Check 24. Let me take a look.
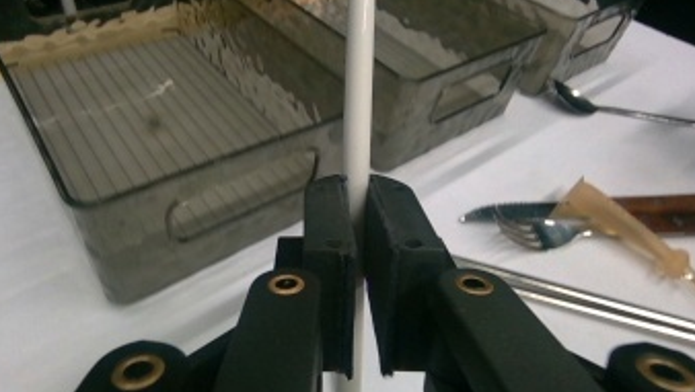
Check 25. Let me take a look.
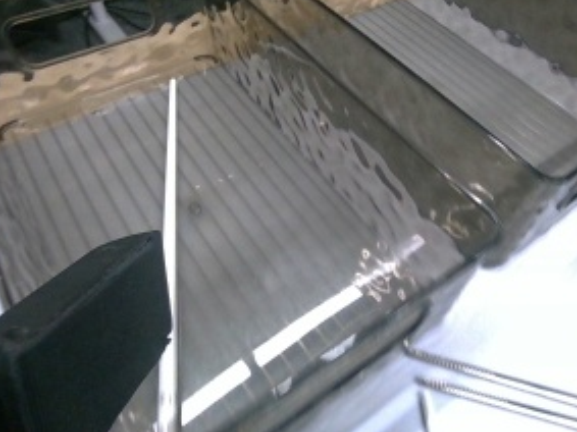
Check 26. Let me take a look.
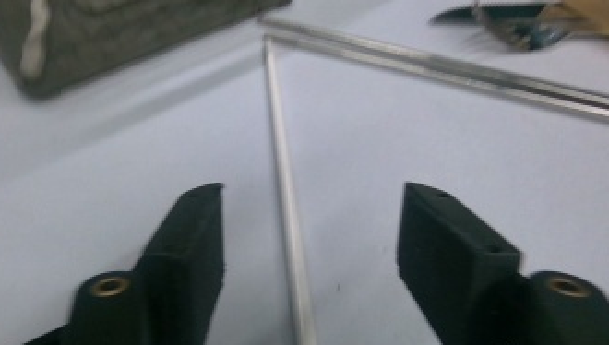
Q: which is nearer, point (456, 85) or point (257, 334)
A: Point (257, 334).
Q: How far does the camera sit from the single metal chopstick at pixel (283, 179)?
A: 16.7 cm.
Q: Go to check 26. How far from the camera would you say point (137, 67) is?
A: 19.1 cm.
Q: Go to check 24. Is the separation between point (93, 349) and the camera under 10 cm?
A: No.
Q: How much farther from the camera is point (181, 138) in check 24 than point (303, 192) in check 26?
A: 13.9 cm.
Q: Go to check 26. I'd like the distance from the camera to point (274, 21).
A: 22.0 cm.
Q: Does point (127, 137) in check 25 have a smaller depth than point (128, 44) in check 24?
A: Yes.
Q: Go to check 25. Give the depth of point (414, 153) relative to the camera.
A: 18.1 cm.
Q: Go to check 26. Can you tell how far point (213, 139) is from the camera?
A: 17.4 cm.
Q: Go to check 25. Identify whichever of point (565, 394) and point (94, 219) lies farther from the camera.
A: Point (94, 219).
